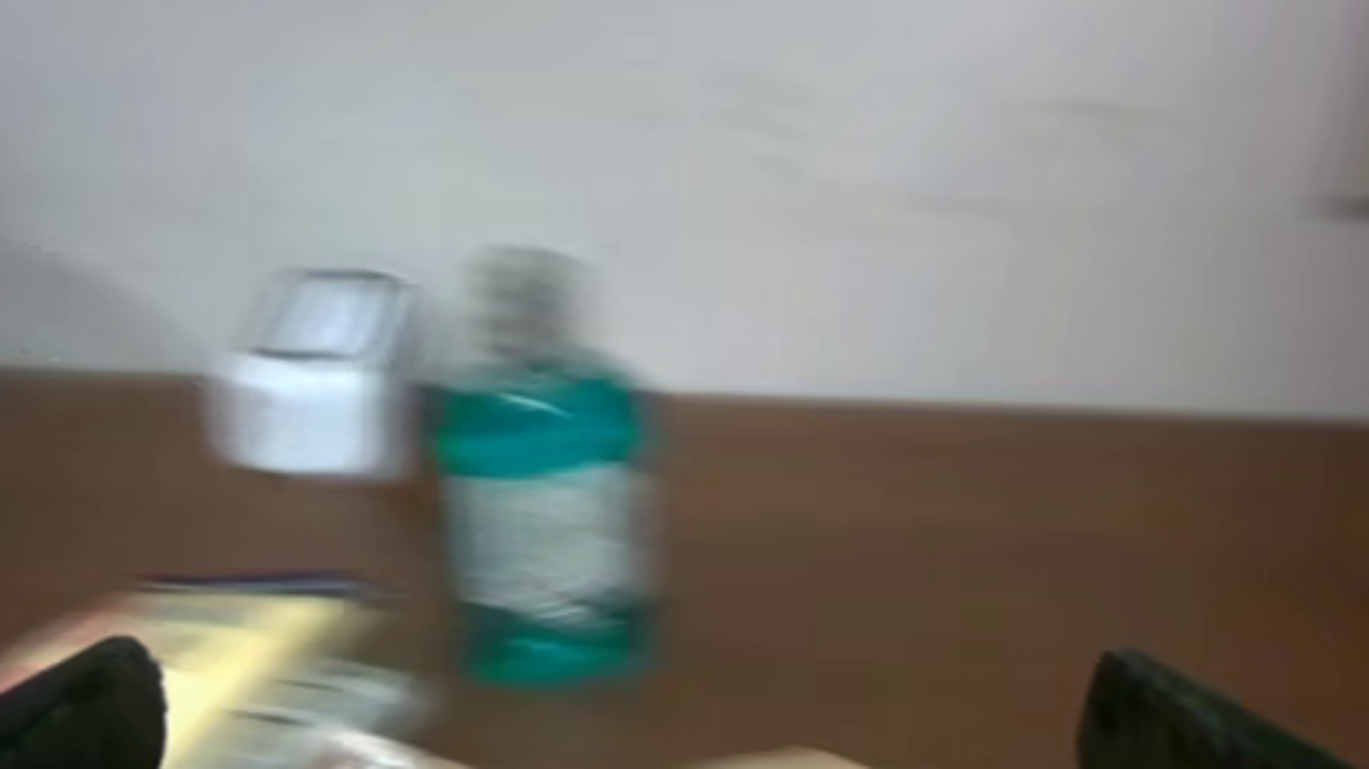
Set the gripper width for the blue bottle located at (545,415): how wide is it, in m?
About 0.074 meters.
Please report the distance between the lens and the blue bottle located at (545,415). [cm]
About 34.8 centimeters.
